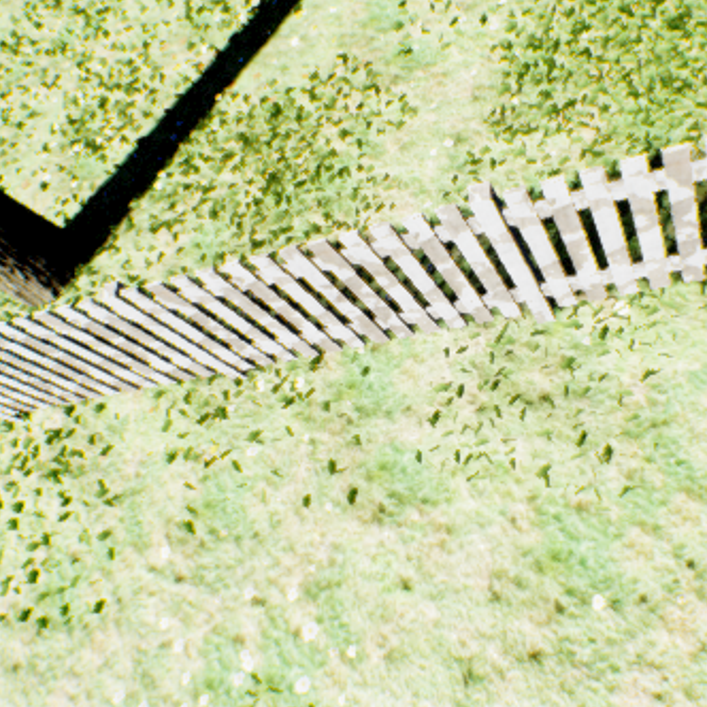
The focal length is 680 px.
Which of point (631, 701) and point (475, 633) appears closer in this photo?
point (631, 701)

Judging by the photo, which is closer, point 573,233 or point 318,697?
point 573,233

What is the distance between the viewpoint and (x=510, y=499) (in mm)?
4136

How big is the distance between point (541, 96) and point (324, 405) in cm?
297

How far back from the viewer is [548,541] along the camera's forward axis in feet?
12.8

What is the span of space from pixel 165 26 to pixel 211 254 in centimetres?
402

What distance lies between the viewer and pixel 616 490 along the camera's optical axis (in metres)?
3.83

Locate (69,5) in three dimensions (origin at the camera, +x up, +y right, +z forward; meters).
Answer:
(5.03, -4.01, 10.35)

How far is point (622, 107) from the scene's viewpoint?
4900mm

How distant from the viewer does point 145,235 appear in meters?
7.09

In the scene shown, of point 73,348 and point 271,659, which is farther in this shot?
point 73,348

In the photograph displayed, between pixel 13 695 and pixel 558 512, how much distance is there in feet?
14.0

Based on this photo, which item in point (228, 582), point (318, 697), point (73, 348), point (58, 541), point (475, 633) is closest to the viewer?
point (475, 633)

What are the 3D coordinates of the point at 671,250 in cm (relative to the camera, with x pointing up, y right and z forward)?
(68, 212, 426)

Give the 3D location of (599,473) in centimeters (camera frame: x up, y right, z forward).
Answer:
(-72, 148, 392)

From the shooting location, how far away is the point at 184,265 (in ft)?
21.7

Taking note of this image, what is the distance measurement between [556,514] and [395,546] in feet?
3.51

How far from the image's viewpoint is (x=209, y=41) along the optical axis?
8.12m

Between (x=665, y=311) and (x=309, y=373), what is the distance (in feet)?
8.63

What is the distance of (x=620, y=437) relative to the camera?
3.94 metres

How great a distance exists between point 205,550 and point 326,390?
1429mm

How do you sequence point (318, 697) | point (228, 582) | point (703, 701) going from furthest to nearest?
1. point (228, 582)
2. point (318, 697)
3. point (703, 701)

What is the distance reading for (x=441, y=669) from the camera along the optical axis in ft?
12.9
